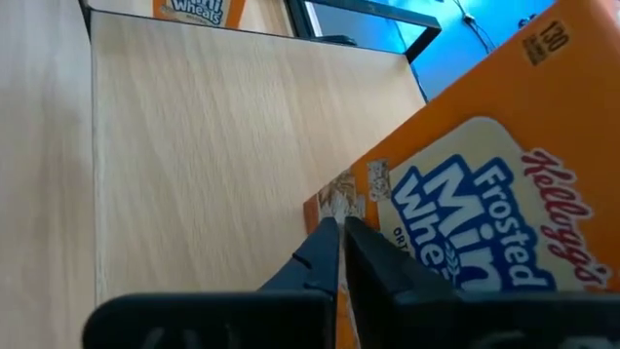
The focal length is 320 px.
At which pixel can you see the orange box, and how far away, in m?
[485,195], 0.071 m

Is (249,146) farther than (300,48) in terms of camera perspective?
No

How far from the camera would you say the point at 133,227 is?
0.117 m

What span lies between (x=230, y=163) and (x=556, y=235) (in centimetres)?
11.9

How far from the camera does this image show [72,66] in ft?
0.917

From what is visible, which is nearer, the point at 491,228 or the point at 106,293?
the point at 491,228

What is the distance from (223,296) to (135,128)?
0.394 feet

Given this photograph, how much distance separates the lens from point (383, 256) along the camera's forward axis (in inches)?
2.89

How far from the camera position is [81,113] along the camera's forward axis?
267 mm

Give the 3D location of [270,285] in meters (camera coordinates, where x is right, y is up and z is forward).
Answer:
(-0.008, -0.021, 0.061)

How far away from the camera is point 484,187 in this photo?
0.233 ft

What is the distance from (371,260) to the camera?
72mm

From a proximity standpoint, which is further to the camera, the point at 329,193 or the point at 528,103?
the point at 329,193

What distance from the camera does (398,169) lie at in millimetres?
94

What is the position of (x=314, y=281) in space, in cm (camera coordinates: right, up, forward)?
(0.1, -2.1, 6.2)

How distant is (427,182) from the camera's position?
8.5 centimetres

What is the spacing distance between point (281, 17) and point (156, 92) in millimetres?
322
